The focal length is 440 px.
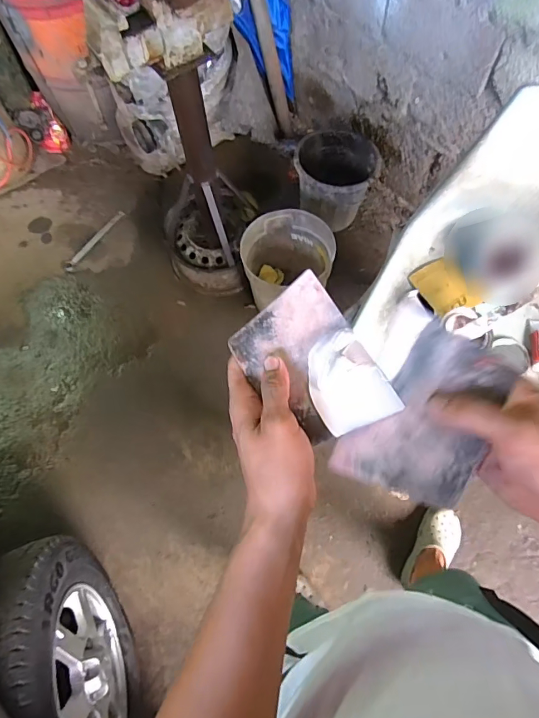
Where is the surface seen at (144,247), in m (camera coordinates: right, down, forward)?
(-0.513, -0.458, 1.808)

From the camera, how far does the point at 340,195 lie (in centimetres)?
157.9

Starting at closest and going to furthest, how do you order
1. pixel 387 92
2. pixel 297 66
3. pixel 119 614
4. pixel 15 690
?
pixel 15 690
pixel 119 614
pixel 387 92
pixel 297 66

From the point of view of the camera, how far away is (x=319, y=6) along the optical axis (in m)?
1.585

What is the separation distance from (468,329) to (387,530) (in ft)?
2.497

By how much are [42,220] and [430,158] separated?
5.275ft

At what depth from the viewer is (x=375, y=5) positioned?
140.8 centimetres

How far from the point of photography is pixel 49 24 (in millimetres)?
1545

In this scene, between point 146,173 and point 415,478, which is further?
point 146,173

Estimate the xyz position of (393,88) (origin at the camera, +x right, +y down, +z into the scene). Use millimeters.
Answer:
(442, -965, 1574)

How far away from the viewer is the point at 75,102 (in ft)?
6.079

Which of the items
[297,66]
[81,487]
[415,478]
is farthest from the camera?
[297,66]

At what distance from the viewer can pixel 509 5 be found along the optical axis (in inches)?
44.90

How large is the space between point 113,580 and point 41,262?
1.244 metres

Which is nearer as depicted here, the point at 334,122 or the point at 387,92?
the point at 387,92

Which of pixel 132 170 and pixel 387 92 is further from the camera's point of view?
pixel 132 170

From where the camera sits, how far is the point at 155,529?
1393 millimetres

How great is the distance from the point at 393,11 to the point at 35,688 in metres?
1.929

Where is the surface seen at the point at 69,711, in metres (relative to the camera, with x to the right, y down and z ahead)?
(-0.392, 0.693, 0.866)

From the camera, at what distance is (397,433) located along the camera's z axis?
342 millimetres

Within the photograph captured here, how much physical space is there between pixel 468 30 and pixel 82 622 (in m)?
1.871

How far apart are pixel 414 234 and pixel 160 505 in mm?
1096

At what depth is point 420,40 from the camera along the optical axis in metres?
1.384
